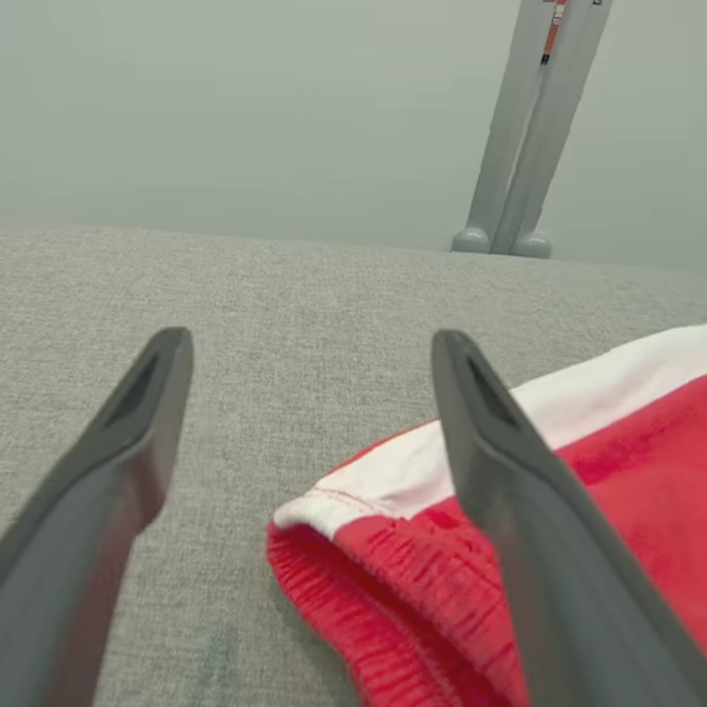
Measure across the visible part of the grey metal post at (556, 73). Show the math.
Physical span ≈ 7.8 cm
Edges: (507, 60), (585, 81)
Span in pixels = sqrt((585 - 507)^2 + (81 - 60)^2) = 81 px
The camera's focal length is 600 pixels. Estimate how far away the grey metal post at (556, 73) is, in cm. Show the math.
Distance = focal length * physical span / span in pixels = 600 * 7.8 / 81 = 57.8 cm
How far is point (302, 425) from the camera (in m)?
0.215
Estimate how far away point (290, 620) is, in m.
0.159
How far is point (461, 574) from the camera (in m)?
0.123
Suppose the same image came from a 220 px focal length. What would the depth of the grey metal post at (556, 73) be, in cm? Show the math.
Distance = focal length * physical span / span in pixels = 220 * 7.8 / 81 = 21.2 cm
